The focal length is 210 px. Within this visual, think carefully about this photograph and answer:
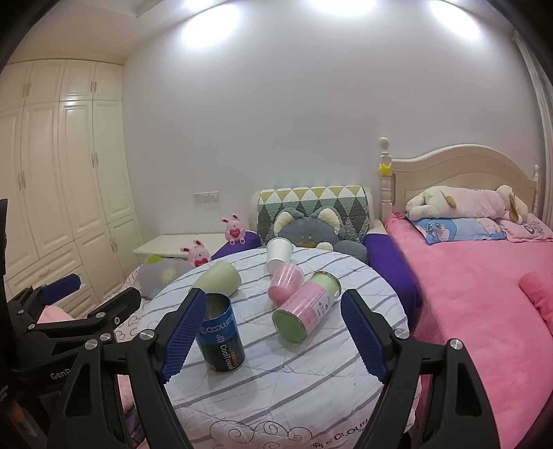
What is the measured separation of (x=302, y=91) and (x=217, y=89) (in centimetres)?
60.7

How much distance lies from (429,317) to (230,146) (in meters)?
1.446

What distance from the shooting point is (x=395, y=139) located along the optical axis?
41.29 inches

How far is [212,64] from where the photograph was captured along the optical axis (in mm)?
1141

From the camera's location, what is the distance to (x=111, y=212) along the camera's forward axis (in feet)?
5.128

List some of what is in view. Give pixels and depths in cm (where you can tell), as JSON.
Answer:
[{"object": "pink canister", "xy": [306, 311], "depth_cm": 29.8}, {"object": "pink bed", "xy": [484, 294]}]

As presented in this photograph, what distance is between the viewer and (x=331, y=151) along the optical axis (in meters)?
1.195

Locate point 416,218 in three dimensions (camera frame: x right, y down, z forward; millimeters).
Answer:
(775, -98, 970)

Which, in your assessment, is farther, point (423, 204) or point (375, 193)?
point (375, 193)

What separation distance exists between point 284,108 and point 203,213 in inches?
38.86

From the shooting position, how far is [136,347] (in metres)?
0.062

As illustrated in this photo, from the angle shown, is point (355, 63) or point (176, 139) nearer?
point (355, 63)

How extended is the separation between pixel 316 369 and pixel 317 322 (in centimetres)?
7.6

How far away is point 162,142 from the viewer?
1481mm

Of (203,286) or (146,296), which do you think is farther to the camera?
(146,296)

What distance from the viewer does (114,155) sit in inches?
59.36

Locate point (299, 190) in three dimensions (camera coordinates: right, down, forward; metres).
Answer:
(0.158, -0.282, 1.275)

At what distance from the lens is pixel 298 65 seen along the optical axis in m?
1.024
